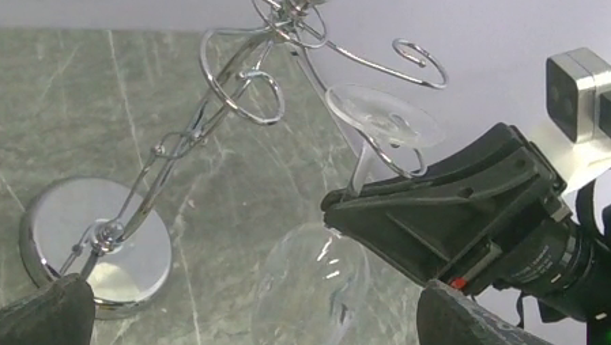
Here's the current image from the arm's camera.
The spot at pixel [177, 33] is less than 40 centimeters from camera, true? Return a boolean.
False
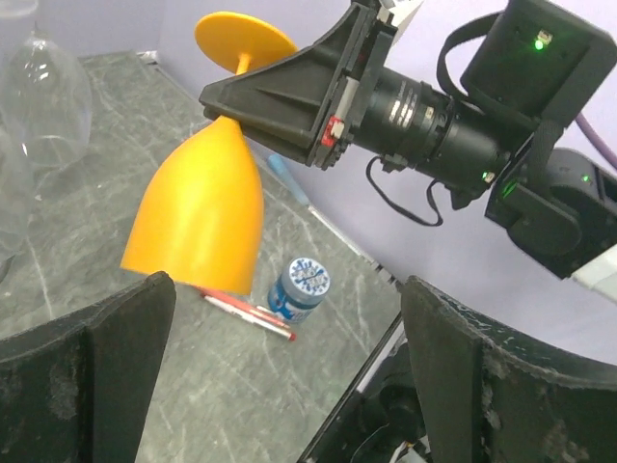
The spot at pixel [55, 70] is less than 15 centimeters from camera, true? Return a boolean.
False
